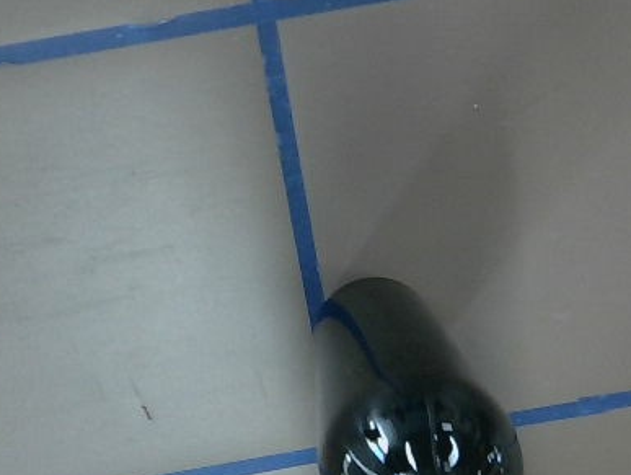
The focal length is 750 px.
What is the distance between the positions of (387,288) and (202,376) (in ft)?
0.374

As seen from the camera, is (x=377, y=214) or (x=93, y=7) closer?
(x=93, y=7)

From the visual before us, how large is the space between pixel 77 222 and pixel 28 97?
65 millimetres

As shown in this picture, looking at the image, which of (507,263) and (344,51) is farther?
(507,263)

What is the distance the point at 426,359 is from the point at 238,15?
0.190 meters

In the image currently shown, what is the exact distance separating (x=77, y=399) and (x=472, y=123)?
25.7 centimetres

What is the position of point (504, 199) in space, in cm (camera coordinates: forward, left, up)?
(39.6, -9.9, 1.9)

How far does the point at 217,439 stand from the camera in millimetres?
420

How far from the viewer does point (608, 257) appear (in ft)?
1.330

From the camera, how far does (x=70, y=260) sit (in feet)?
1.290

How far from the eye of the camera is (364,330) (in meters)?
0.333

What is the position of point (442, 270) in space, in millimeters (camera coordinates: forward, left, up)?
(404, -68, -18)

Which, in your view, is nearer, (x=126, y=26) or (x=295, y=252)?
(x=126, y=26)

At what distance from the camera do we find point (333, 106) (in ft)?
1.252

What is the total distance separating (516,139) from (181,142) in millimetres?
170

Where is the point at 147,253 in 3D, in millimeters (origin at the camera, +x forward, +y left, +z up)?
(394, 88, -9)

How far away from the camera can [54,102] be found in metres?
0.375

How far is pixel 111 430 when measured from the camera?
1.364ft

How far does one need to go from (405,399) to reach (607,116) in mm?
207

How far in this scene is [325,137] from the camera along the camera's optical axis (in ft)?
1.262

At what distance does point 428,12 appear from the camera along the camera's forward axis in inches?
14.69
